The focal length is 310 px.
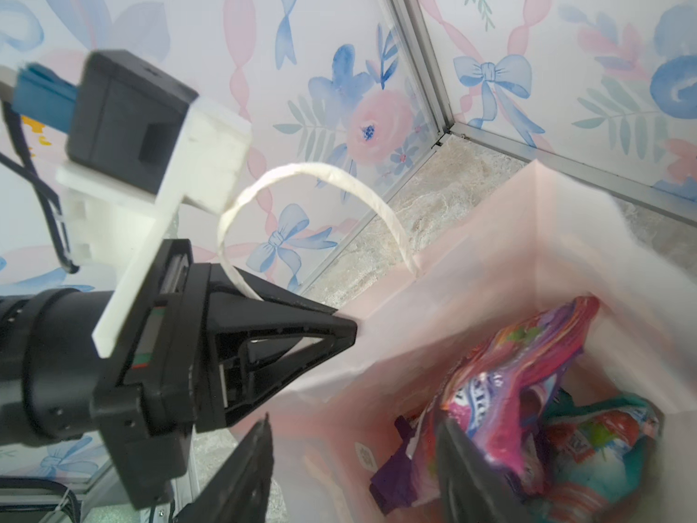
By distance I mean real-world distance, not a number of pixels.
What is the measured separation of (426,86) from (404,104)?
47mm

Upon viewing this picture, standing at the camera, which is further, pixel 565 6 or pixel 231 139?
pixel 565 6

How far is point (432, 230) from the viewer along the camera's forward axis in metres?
0.497

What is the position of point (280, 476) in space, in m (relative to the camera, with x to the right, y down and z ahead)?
(-0.040, 0.119, 0.185)

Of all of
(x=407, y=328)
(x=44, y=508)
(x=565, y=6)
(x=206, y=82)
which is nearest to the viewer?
(x=407, y=328)

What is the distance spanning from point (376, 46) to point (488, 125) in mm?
228

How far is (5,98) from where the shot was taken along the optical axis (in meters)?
0.093

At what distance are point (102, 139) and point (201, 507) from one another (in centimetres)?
9.5

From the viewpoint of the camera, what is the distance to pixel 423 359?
23.0cm

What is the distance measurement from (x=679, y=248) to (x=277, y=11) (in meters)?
0.545

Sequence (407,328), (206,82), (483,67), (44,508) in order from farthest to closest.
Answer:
(44,508) > (483,67) > (206,82) > (407,328)

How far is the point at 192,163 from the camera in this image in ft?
0.329

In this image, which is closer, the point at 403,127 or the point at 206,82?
the point at 206,82

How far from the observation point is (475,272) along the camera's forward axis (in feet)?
0.593

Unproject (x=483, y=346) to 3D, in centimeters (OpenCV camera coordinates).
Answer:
(8.8, 5.2, 20.0)

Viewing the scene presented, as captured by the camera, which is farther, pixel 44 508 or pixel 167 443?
pixel 44 508

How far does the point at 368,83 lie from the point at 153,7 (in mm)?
305

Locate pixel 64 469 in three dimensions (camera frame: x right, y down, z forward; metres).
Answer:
(-0.546, 0.377, 0.614)

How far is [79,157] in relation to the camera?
0.308ft

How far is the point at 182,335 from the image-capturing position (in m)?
0.121

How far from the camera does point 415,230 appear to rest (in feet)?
1.691

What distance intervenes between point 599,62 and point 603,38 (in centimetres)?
2.4

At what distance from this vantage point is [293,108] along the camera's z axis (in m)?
0.485
